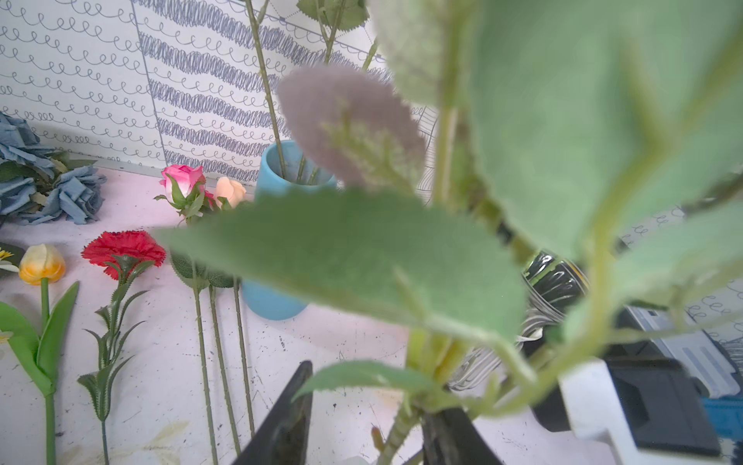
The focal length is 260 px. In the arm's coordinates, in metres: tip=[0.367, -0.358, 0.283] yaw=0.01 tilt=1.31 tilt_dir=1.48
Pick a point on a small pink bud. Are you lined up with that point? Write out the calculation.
Small pink bud: at (183, 181)
Spot straight below the gripper: below the image
Error right in the image ≈ -0.197 m
Error up in the image ≈ 0.259 m
Image right, in the arm's axes = (cos(yaw), sin(yaw)) = (cos(0.01), sin(0.01)) = (1.000, 0.010)
Image up, in the arm's axes = (-sin(yaw), cos(yaw)) = (-0.010, 1.000)
Move = error right × image right + error up × image up = -0.197 × (1.000, 0.010) + 0.259 × (-0.010, 1.000) = (-0.200, 0.257) m
Target = tip + move = (0.367, -0.358) + (-0.200, 0.257) = (0.167, -0.101) m
Length of the move = √((-0.200)² + 0.257²) = 0.326 m
Lined up (within 0.02 m)? 0.326 ≥ 0.02, so no
